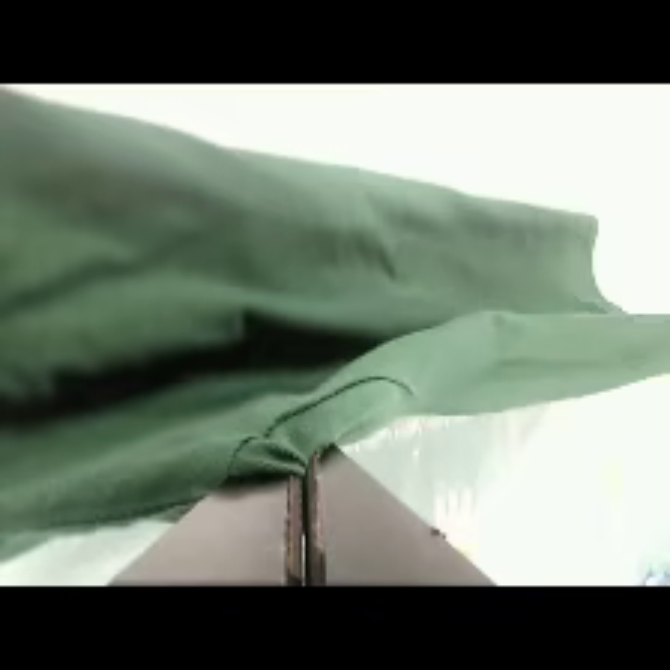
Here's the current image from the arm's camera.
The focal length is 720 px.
As far as I can tell, the point at x=166, y=103 is 13.9 inches from the camera.
As far as I can tell, the point at x=168, y=109 is 14.0 inches from the camera.
As far as I can tell, the point at x=339, y=133 is 17.4 inches from the camera.
As far as I can tell, the point at x=297, y=127 is 16.4 inches from the camera.
As far as I can tell, the point at x=279, y=115 is 16.1 inches from the camera.
The real-world distance between the point at x=166, y=103 and the point at x=279, y=115 is approximately 3.0 inches.
